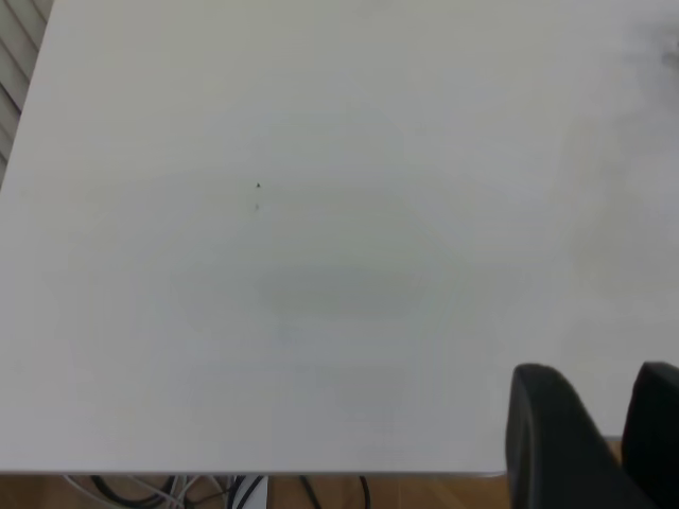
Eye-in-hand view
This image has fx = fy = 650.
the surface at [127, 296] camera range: 20in.
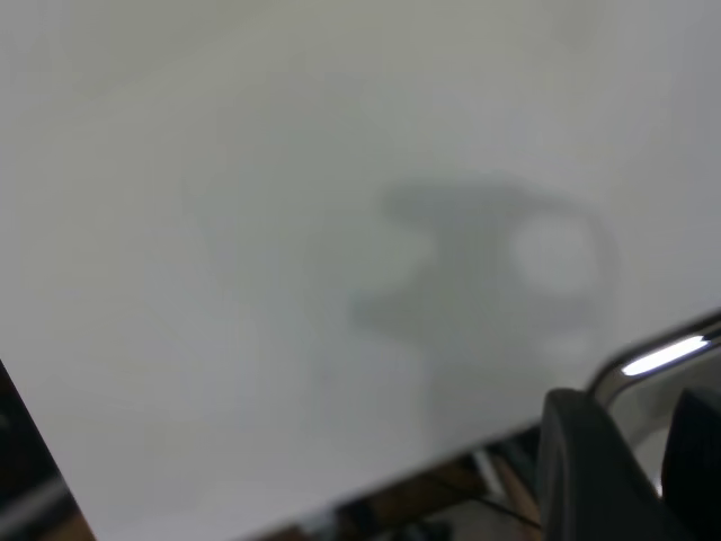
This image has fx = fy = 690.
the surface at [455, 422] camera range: 21in.
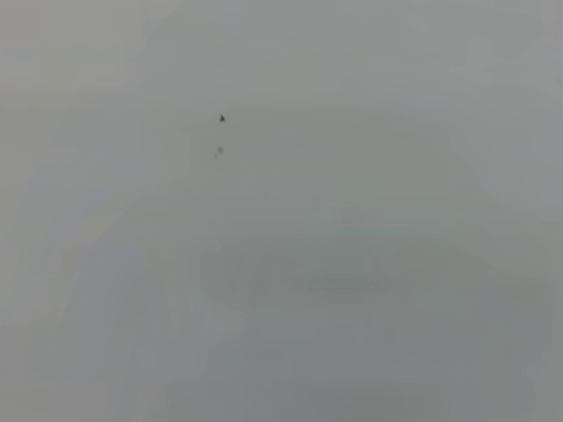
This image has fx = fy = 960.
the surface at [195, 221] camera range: 21in.
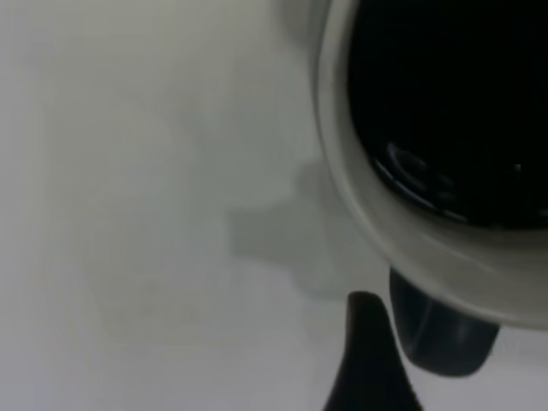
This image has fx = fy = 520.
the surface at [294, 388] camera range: 10in.
